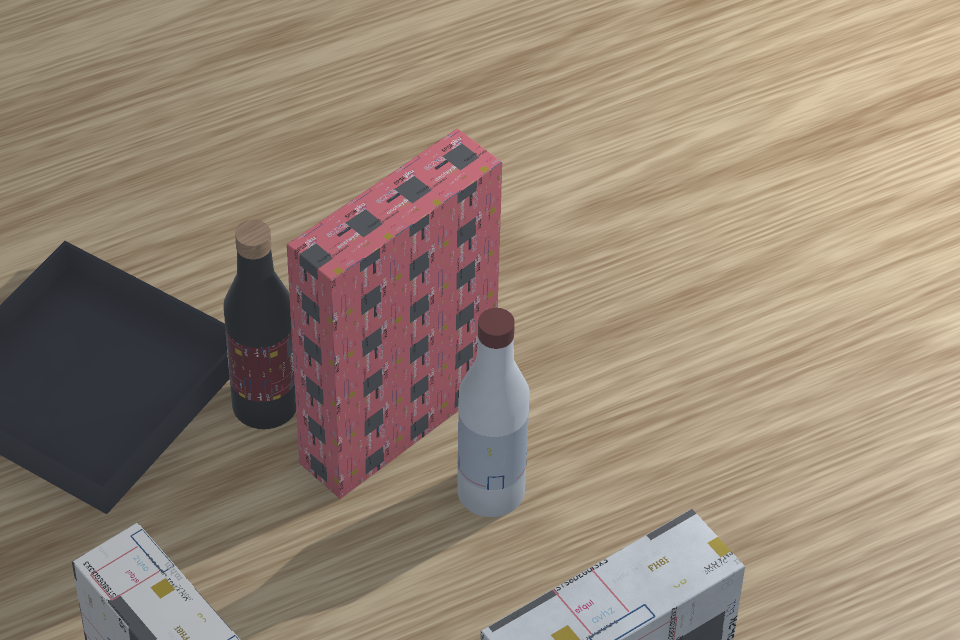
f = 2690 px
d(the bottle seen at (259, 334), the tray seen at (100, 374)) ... 0.21 metres
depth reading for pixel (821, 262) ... 2.56 metres
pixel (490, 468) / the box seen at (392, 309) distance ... 0.17 metres
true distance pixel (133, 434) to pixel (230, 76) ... 0.46 metres
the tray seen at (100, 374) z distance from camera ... 2.46 metres
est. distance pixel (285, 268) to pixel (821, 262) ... 0.51 metres
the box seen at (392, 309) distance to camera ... 2.25 metres
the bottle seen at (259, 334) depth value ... 2.32 metres
